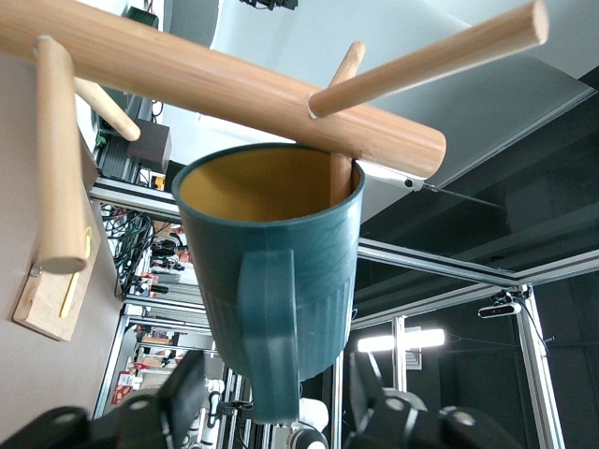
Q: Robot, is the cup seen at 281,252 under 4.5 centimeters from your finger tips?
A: No.
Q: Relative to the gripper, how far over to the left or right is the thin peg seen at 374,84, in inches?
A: Right: 1.4 inches.
